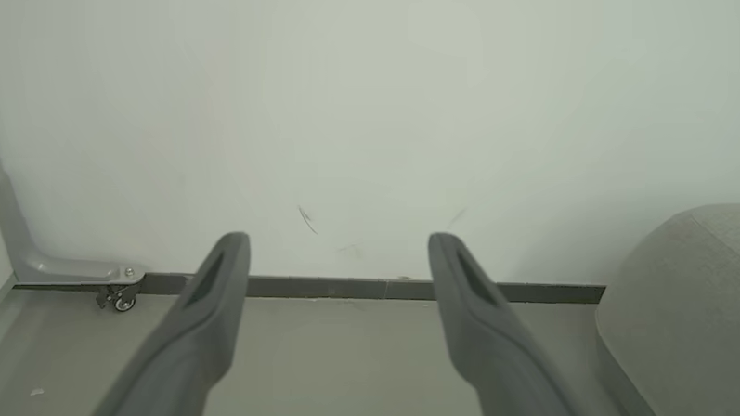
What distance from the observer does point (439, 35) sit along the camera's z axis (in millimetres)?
694

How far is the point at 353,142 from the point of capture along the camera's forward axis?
0.766 m

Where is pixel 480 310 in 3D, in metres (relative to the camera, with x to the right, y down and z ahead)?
(0.019, 0.018, 0.079)

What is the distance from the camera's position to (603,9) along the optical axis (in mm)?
691

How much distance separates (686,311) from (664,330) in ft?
0.148

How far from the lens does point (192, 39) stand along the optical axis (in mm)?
664

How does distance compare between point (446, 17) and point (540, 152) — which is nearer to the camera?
point (446, 17)

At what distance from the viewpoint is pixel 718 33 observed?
2.352ft

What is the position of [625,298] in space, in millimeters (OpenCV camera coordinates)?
(388, 138, 695)

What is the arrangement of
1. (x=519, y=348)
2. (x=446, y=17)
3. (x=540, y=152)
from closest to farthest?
(x=519, y=348) < (x=446, y=17) < (x=540, y=152)

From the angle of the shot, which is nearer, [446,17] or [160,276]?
[446,17]

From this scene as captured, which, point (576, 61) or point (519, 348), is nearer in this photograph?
point (519, 348)

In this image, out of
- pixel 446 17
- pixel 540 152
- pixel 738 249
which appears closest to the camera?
pixel 738 249

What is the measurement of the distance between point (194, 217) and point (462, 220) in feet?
1.635

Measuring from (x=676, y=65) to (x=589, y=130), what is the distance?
16.1 centimetres

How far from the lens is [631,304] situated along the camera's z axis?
26.64 inches

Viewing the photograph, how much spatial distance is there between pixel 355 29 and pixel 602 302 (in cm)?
59.3

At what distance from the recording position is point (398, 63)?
708 millimetres

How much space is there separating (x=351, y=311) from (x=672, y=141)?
0.663 meters

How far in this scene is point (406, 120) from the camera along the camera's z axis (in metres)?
0.755

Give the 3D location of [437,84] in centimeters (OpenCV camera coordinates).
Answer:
(10.8, -19.9, 73.0)

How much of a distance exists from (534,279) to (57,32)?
0.963 m

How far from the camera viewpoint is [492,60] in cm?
71.9
